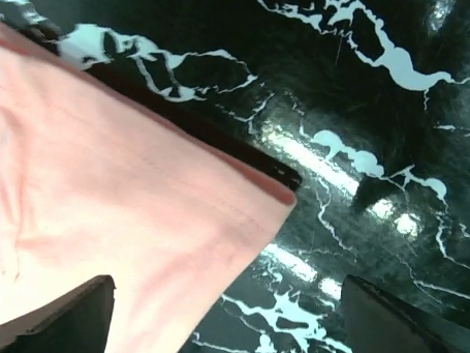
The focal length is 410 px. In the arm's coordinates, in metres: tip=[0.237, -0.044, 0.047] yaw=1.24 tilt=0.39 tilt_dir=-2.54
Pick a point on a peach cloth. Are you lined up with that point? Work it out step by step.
Peach cloth: at (42, 182)
Where the gripper would land: (250, 234)
Gap right in the image ~ -0.098 m
Gap up in the image ~ 0.012 m
Image right, in the arm's axes = (cos(yaw), sin(yaw)) = (cos(1.24), sin(1.24)) = (0.325, 0.946)
Image up, in the arm's axes = (-sin(yaw), cos(yaw)) = (-0.946, 0.325)
Move = gap right * image right + gap up * image up = -0.098 * (0.325, 0.946) + 0.012 * (-0.946, 0.325) = (-0.043, -0.089) m
Target = tip + move = (0.237, -0.044) + (-0.043, -0.089) = (0.194, -0.133) m
Distance to move = sqrt((-0.043)**2 + (-0.089)**2) = 0.099 m
Lined up (within 0.02 m)? 0.099 >= 0.02, so no
